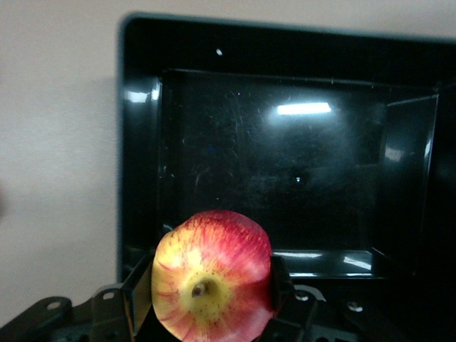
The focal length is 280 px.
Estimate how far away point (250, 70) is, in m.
0.275
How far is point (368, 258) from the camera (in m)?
0.314
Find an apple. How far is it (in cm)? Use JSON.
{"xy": [212, 274], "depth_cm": 13.4}
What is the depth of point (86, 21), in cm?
27.0
